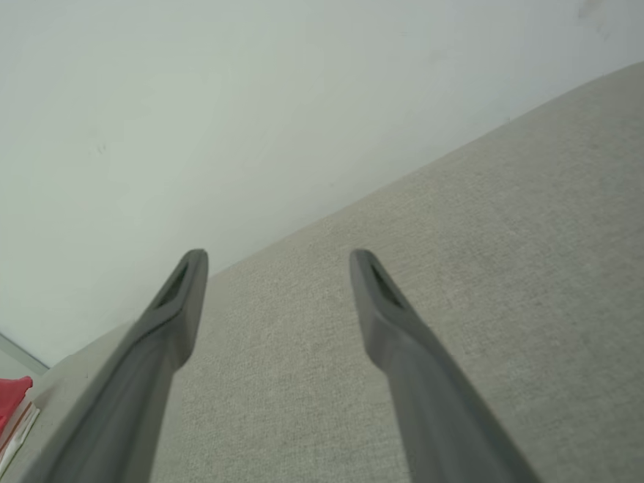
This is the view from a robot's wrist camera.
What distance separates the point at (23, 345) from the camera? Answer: Around 887 mm.
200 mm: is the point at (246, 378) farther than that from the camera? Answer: yes
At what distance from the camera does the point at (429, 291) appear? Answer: The point at (429, 291) sits about 283 mm away.
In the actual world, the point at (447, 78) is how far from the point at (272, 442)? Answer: approx 554 mm
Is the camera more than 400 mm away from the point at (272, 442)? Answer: no
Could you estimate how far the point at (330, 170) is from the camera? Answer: Estimated at 640 mm.
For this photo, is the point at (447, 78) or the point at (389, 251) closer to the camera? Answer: The point at (389, 251).
